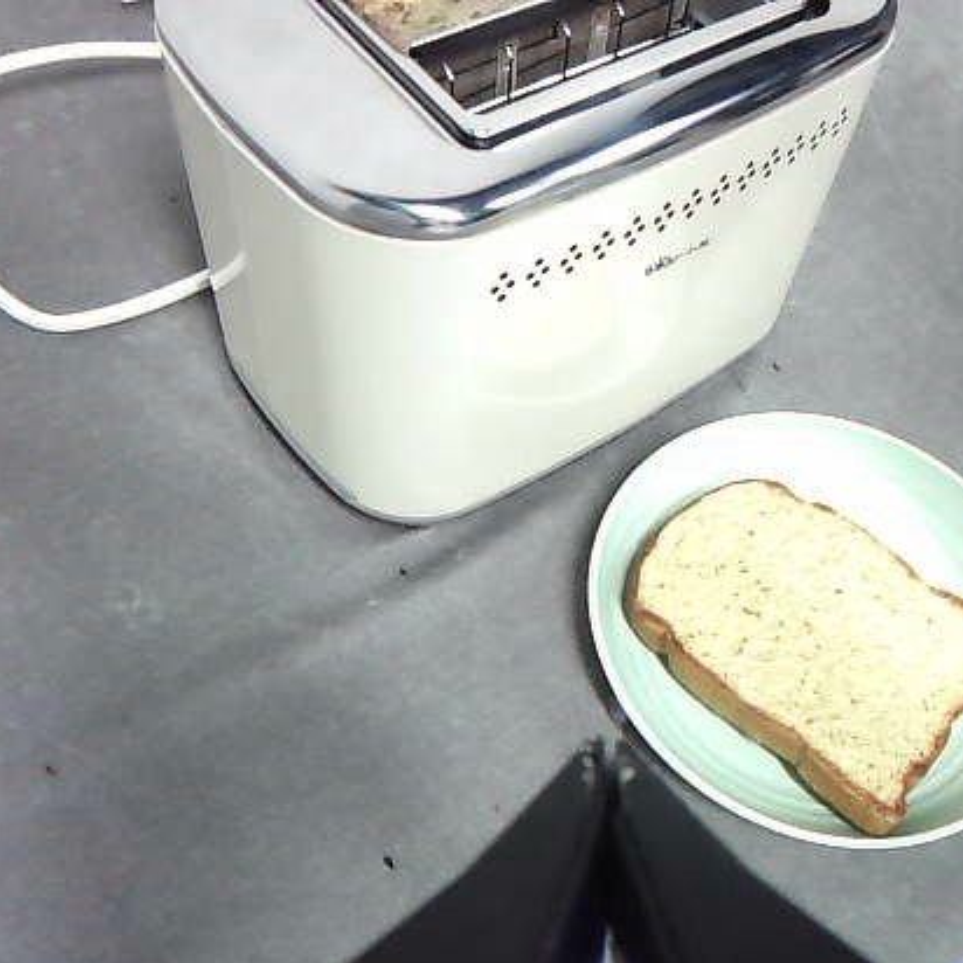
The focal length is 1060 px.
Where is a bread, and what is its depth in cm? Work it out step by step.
Position in the image: (788, 620)
Edge pixels: (651, 541), (948, 735)
Span in pixels = √((948 − 651)² + (735 − 541)²) = 355 px
Actual span ≈ 14.1 cm
Distance = focal length × actual span / span in pixels = 1060 × 14.1 / 355 = 42.1 cm
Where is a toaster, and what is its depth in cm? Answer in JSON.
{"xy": [499, 227], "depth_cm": 30.8}
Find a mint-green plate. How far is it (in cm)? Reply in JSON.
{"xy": [847, 466], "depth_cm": 48.8}
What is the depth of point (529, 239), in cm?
32.0
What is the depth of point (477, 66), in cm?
35.1
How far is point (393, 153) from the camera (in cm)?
30.6
